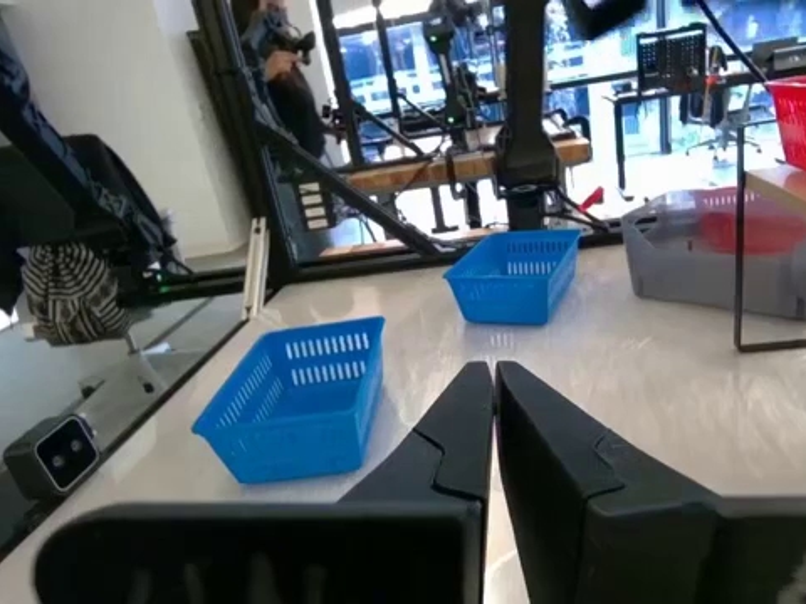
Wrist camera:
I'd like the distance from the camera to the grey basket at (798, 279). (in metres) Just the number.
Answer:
0.456
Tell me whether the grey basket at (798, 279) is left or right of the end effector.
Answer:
right
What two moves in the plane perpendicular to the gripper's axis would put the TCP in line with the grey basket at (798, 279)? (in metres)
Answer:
0.280 right, then 0.087 down
